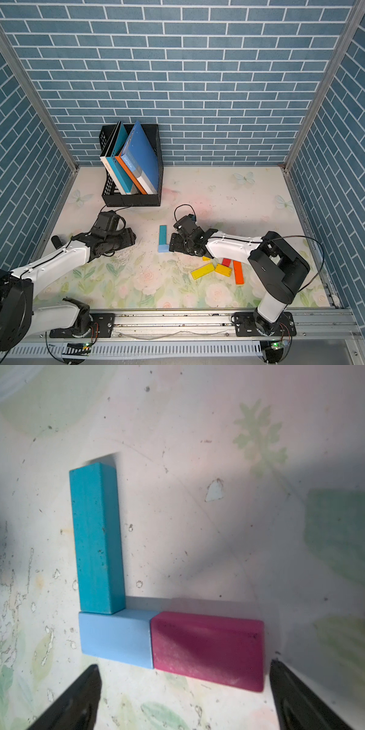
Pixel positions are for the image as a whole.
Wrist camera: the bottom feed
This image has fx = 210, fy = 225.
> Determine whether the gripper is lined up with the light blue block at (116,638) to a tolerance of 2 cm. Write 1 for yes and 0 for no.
0
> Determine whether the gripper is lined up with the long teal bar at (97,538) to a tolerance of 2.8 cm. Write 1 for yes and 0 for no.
0
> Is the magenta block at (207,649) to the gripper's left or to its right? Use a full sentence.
To reach the magenta block at (207,649), the hand has to go right.
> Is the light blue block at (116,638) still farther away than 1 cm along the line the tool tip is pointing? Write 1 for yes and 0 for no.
1
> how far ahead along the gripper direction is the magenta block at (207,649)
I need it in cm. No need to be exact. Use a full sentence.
The axial distance from the jaws to the magenta block at (207,649) is 1 cm.
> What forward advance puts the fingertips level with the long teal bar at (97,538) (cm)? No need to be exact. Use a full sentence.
Moving straight along its axis, the tool tip reaches the level of the long teal bar at (97,538) after 6 cm.
